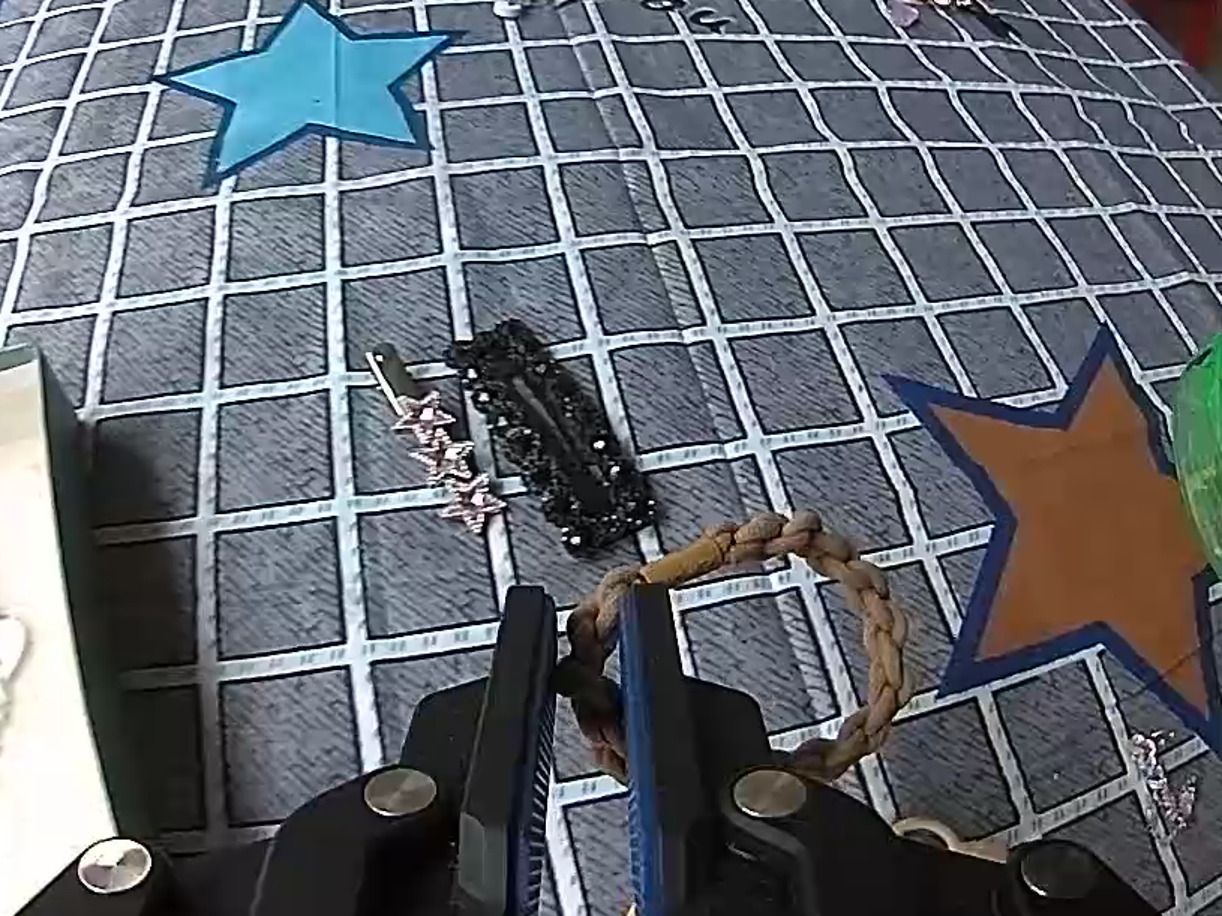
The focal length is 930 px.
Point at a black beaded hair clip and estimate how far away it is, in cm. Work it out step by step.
Position in the image: (543, 414)
Opposite edges: (500, 463), (600, 406)
Size in the image = √((600 - 500)² + (463 - 406)²) = 115 px
True size ≈ 3.2 cm
Depth = focal length × true size / size in the image = 930 × 3.2 / 115 = 25.9 cm
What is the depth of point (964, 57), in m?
0.42
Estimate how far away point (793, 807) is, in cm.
7.3
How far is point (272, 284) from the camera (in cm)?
28.6
